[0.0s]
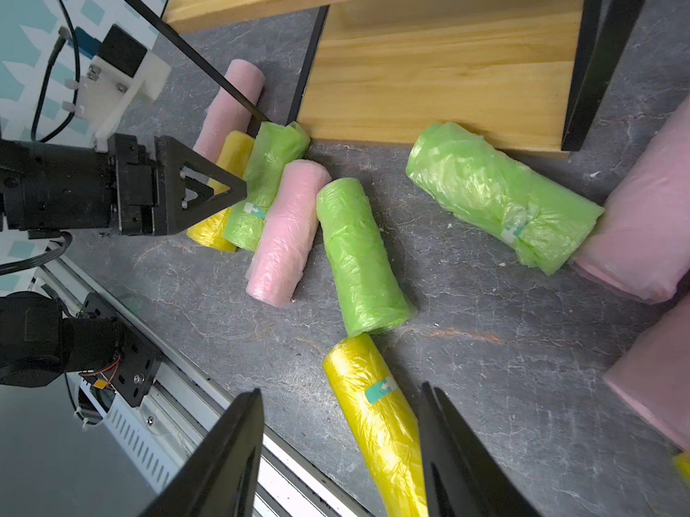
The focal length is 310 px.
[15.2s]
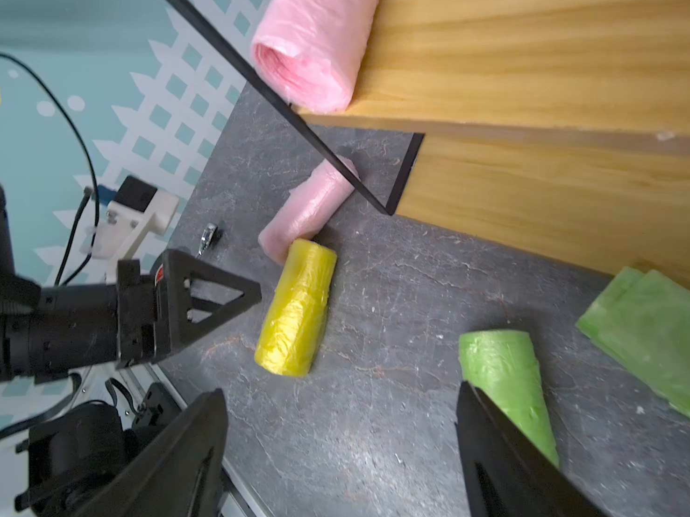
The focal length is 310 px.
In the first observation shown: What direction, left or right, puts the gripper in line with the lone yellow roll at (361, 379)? right
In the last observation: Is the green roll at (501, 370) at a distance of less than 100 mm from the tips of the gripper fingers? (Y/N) N.
